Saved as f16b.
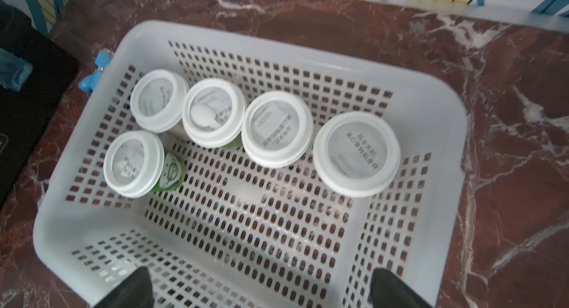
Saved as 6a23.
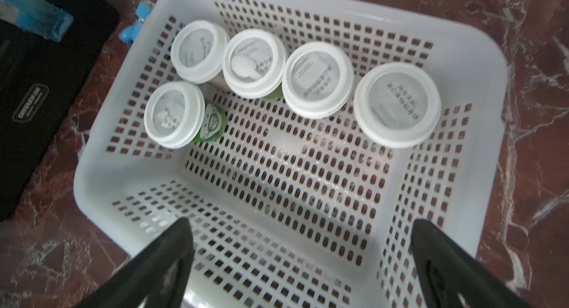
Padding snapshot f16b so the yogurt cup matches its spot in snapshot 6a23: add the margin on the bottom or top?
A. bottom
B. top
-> A.
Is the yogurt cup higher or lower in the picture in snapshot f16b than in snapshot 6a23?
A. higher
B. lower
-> B.
